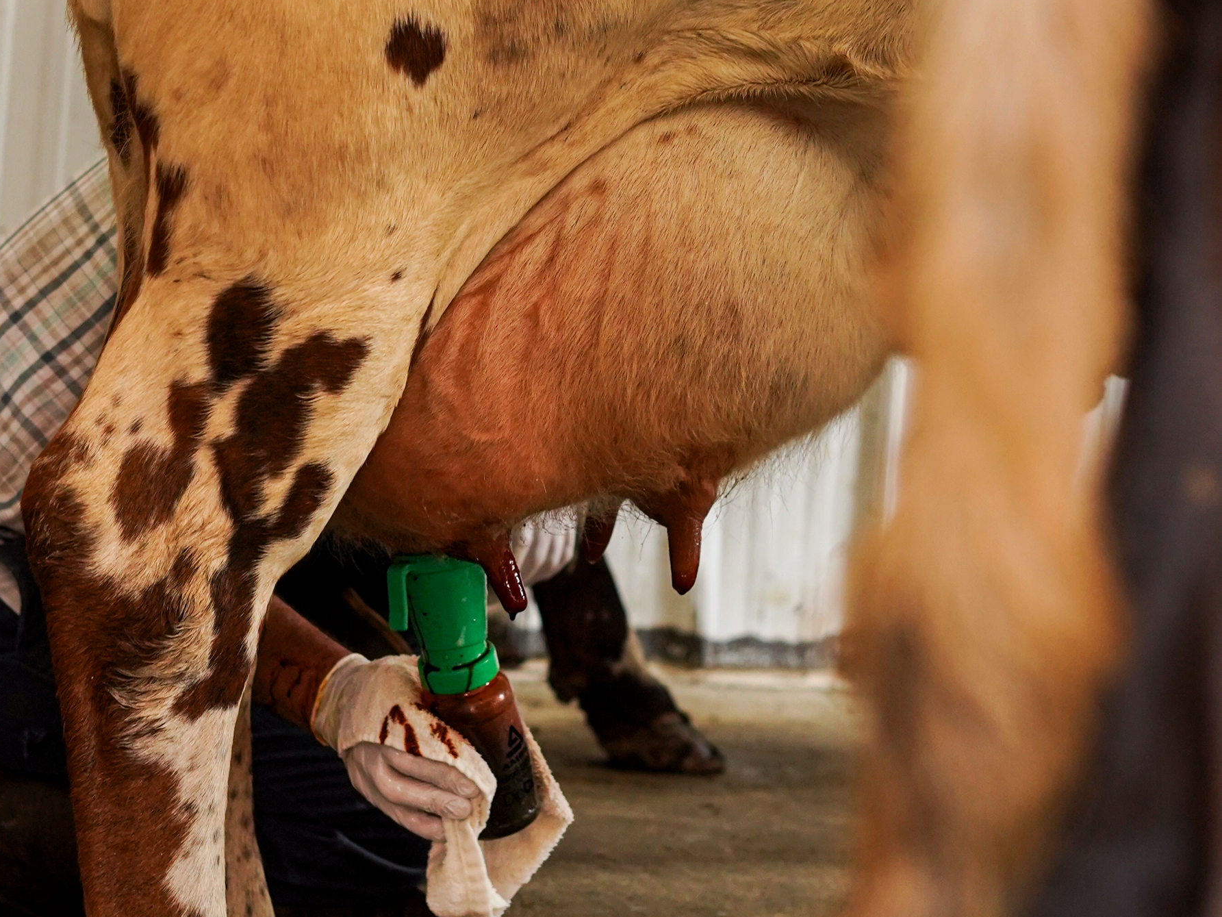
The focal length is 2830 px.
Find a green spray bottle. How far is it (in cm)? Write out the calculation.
Position in the image: (467, 674)
Edges: (417, 555), (526, 827)
Apparent size = √((526 − 417)² + (827 − 555)²) = 293 px
Physical size ≈ 21.0 cm
Distance from the camera = focal length × physical size ÷ apparent size = 2830 × 21.0 ÷ 293 = 202.8 cm
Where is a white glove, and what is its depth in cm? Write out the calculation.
Position in the image: (387, 764)
Edges: (323, 682), (441, 836)
Apparent size = √((441 − 323)² + (836 − 682)²) = 194 px
Physical size ≈ 13.5 cm
Distance from the camera = focal length × physical size ÷ apparent size = 2830 × 13.5 ÷ 194 = 196.9 cm
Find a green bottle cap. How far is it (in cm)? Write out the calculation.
Position in the image: (445, 620)
Edges: (418, 555), (473, 688)
Apparent size = √((473 − 418)² + (688 − 555)²) = 144 px
Physical size ≈ 10.3 cm
Distance from the camera = focal length × physical size ÷ apparent size = 2830 × 10.3 ÷ 144 = 202.4 cm
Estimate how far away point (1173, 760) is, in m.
1.060
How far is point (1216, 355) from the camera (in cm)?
106.6
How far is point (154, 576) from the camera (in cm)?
182.6
